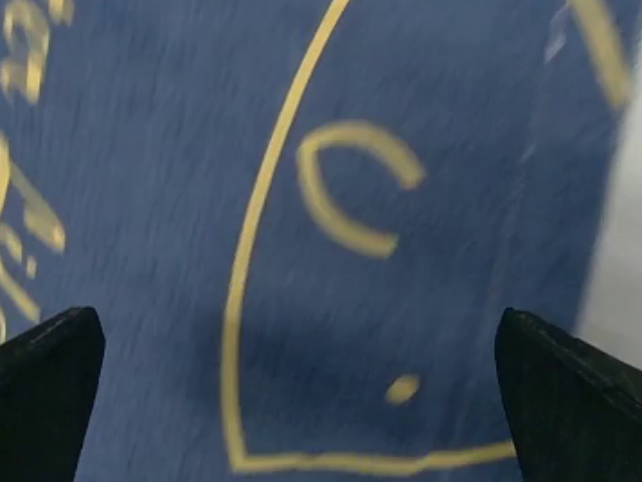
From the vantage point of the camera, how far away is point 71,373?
0.130 m

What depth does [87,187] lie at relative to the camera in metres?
0.190

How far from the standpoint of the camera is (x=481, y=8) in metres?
0.180

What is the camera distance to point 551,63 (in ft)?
0.591

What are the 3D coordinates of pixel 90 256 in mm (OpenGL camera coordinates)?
(-63, -4, -192)

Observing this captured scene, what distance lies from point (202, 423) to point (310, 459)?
3.1cm

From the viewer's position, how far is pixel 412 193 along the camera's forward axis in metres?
0.185

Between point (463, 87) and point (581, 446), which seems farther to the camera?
point (463, 87)

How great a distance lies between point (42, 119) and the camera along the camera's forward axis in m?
0.190

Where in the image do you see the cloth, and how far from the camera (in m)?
[177,155], 0.188 m

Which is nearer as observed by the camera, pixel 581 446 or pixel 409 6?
pixel 581 446

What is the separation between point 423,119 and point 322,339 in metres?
0.063

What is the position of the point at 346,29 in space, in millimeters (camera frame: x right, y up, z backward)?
(6, 55, -182)

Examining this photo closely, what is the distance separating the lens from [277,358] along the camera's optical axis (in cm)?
19.1

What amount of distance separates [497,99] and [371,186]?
3.9cm

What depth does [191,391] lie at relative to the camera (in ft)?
0.634

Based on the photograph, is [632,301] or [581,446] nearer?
[581,446]

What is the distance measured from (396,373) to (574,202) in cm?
6.3
